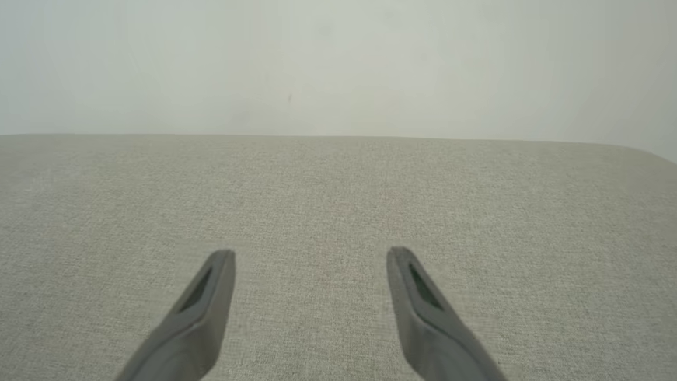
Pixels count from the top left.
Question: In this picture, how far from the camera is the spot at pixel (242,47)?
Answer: 63.5 centimeters

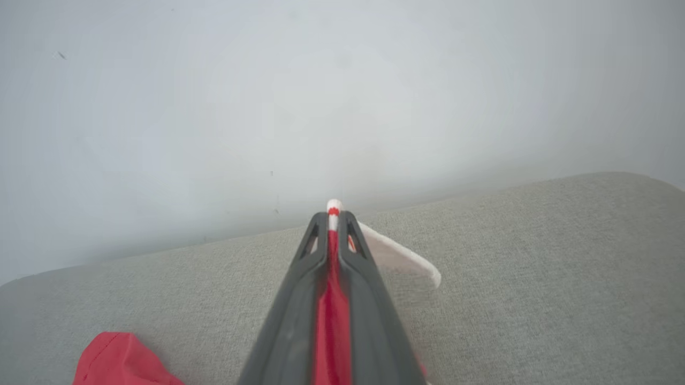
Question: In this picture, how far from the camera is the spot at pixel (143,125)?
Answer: 37.0 centimeters

